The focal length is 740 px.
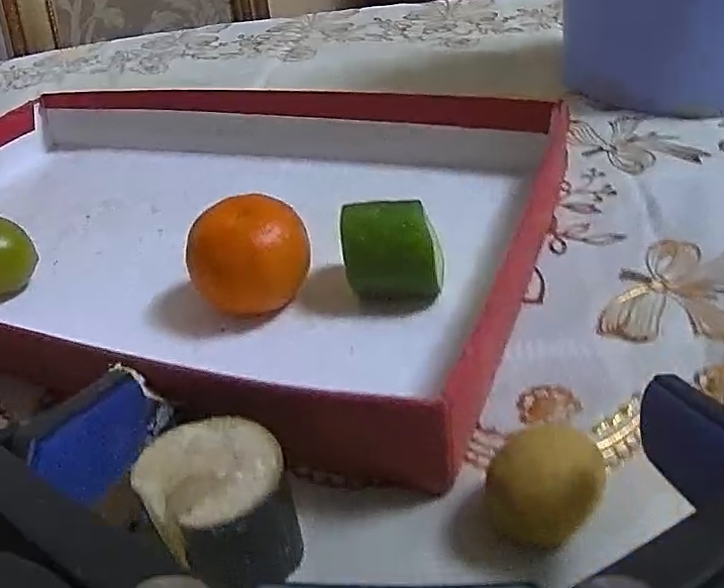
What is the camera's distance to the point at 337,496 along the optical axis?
19.5cm

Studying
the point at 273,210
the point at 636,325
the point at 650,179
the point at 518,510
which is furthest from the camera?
the point at 650,179

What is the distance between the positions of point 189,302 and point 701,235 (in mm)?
196

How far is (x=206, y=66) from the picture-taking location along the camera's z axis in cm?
54.2

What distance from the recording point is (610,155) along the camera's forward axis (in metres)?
0.334

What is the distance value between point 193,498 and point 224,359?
92 millimetres

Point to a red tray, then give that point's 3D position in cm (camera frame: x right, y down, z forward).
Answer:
(496,323), at (3.7, 0.8, 20.7)

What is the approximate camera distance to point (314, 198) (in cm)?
33.3

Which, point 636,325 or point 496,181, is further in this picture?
point 496,181

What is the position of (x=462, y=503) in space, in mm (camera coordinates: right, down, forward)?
(25, 54, 187)

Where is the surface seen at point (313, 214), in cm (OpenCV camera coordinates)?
(-2.1, -3.4, 32.1)

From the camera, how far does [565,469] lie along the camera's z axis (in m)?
0.164

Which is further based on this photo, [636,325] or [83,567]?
[636,325]

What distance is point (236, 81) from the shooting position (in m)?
0.500

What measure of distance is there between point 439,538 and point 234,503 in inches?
2.10

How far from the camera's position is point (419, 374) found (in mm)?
230

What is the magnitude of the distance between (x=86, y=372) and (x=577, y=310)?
0.159 m

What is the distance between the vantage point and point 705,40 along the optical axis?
1.134 ft
